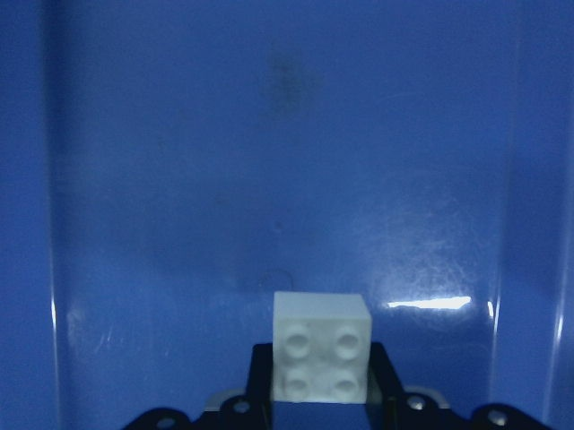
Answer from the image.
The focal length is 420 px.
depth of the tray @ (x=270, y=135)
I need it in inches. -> ~7.4 inches
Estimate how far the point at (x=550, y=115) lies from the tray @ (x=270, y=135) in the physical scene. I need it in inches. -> ~4.8 inches
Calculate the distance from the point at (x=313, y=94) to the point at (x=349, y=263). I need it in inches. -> ~3.2 inches
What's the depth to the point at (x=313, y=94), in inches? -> ~7.3 inches
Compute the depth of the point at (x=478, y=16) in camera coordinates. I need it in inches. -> ~7.1 inches
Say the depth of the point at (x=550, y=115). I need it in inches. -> ~7.1 inches
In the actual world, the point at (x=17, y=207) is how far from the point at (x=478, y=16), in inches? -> ~8.4 inches
